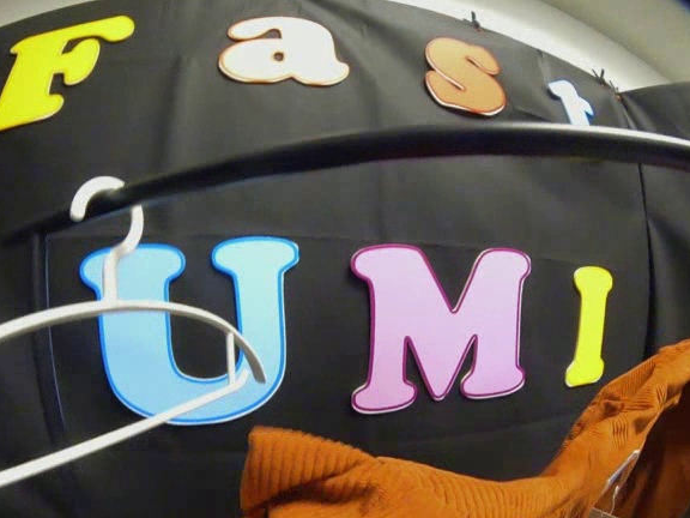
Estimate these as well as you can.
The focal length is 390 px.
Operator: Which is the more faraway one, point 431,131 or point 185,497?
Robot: Point 185,497.
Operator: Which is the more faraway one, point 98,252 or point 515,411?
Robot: Point 515,411.
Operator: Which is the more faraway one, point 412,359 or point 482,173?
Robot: Point 482,173.
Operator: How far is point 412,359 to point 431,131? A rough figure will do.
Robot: About 52 cm.
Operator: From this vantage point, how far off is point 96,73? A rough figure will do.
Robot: About 53 cm.
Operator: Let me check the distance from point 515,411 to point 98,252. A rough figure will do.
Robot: About 81 cm.
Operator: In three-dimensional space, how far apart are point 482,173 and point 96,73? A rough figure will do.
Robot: About 75 cm.
